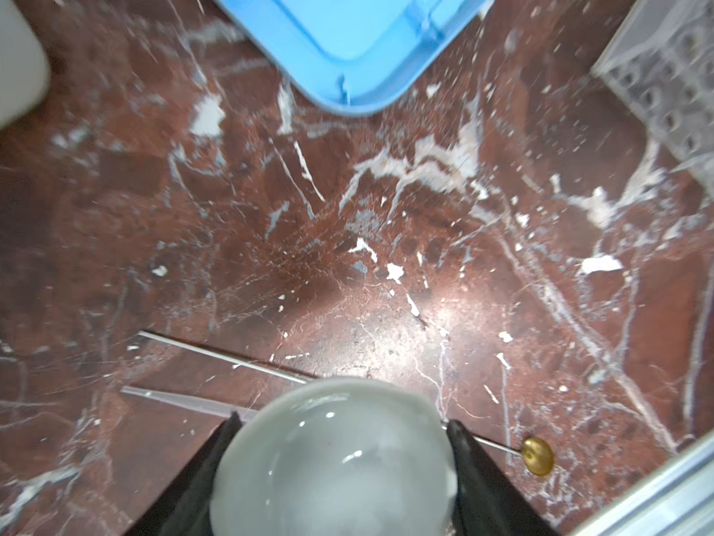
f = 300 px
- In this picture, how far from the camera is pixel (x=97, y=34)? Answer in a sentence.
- In this image, the depth of pixel (x=97, y=34) is roughly 13.6 centimeters.
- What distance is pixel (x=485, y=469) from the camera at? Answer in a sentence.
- Relative to the camera, pixel (x=485, y=469) sits at a depth of 7.3 centimeters.
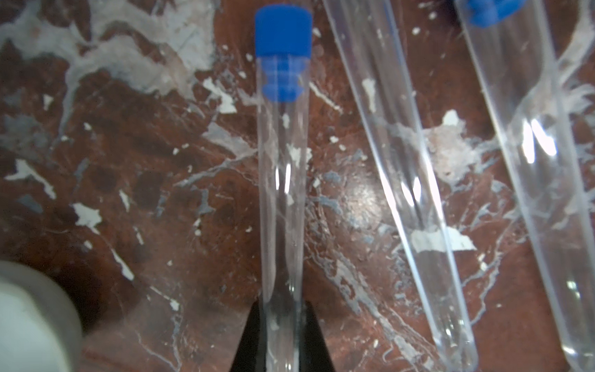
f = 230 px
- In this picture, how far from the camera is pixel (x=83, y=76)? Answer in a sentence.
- In this image, the depth of pixel (x=83, y=76) is roughly 7.0 centimeters.
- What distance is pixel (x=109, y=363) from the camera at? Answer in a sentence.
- Relative to the camera, pixel (x=109, y=363) sits at a depth of 10.2 centimeters.
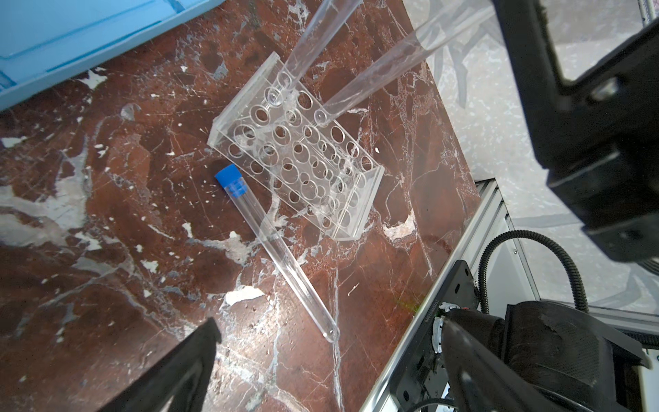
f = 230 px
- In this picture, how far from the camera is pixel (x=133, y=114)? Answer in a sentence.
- In this image, the depth of pixel (x=133, y=114) is roughly 14.8 centimeters.
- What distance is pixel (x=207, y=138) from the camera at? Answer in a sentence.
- Relative to the camera, pixel (x=207, y=138) sits at a depth of 17.2 centimeters.
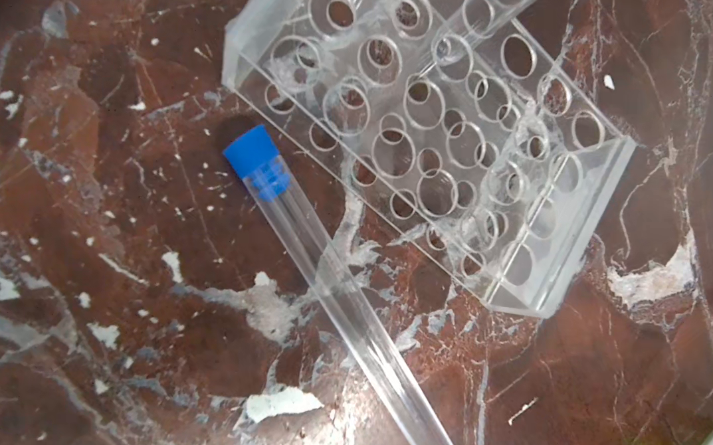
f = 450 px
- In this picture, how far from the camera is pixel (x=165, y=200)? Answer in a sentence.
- In this image, the depth of pixel (x=165, y=200) is roughly 15.0 centimeters.
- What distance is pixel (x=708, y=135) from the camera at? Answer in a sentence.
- Relative to the camera, pixel (x=708, y=135) sits at a depth of 24.1 centimeters.
